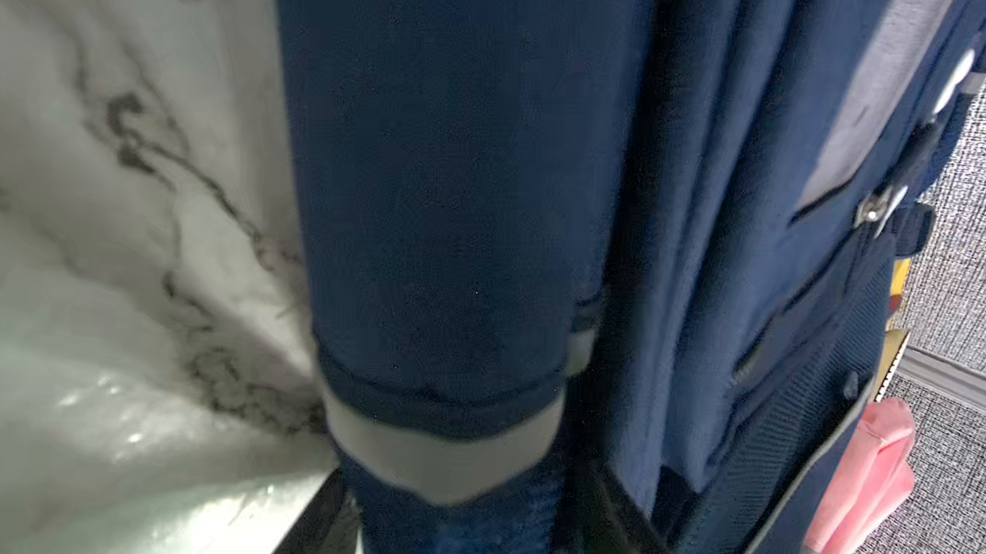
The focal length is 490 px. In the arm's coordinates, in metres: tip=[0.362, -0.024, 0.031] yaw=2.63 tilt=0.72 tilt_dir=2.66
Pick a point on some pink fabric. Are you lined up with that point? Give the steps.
Pink fabric: pixel (872, 483)
Going straight down, the gripper lands at: (407, 429)
Offset right in the image ≈ 0.330 m
Offset up in the image ≈ -0.229 m
Image right, in the arm's axes = (cos(yaw), sin(yaw)) = (cos(2.63), sin(2.63)) = (-0.872, 0.490)
Image up, in the arm's axes = (-sin(yaw), cos(yaw)) = (-0.490, -0.872)
Move = offset right × image right + offset up × image up = 0.330 × (-0.872, 0.490) + (-0.229) × (-0.490, -0.872) = (-0.176, 0.361) m
Goal = tip + move = (0.362, -0.024) + (-0.176, 0.361) = (0.186, 0.337) m
Distance to move = √((-0.176)² + 0.361²) = 0.402 m
Lined up (within 0.02 m)? 0.402 ≥ 0.02, so no
